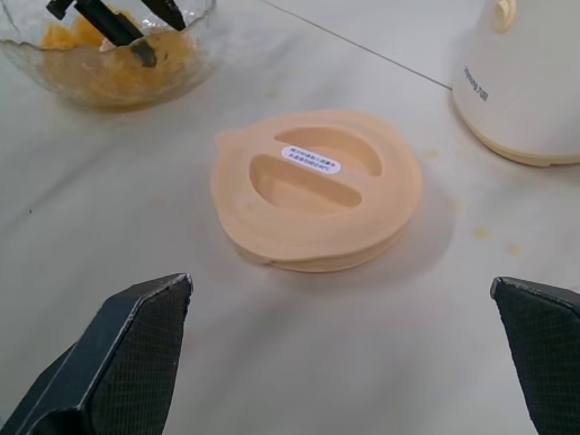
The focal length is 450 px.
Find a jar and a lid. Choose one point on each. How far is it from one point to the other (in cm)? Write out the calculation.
Jar: pixel (65, 54), depth ≈ 28.2 cm
Lid: pixel (317, 188), depth ≈ 27.0 cm
Difference across the image ≈ 18.4 cm
Depth difference = 28.2 - 27.0 = 1.2 cm
Distance = sqrt(difference across the image^2 + depth difference^2) = sqrt(18.4^2 + 1.2^2) = 18.4 cm
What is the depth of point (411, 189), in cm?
26.2
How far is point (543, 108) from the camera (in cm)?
27.0
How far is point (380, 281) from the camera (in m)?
0.246
